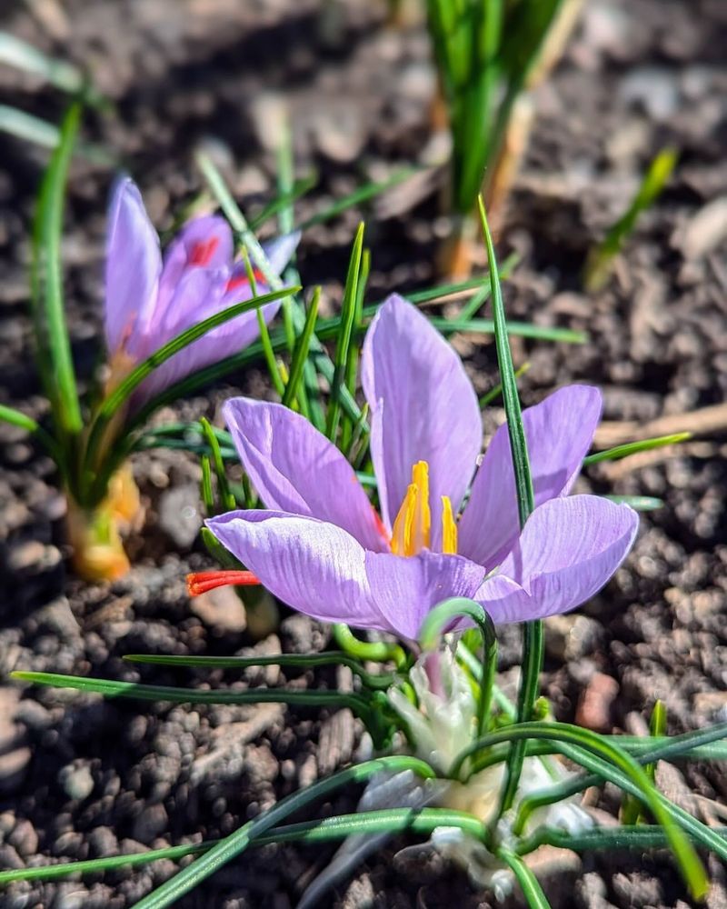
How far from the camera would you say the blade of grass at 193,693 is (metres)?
That's 0.214 meters.
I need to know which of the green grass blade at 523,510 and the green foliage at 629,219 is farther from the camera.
Farther: the green foliage
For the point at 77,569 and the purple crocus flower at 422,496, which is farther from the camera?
The more distant is the point at 77,569.
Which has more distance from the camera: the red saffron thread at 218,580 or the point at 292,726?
Farther: the point at 292,726
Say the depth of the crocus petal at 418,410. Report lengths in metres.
The camera is 0.219 meters from the crocus petal at 418,410.
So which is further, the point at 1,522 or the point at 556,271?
The point at 556,271 is more distant.
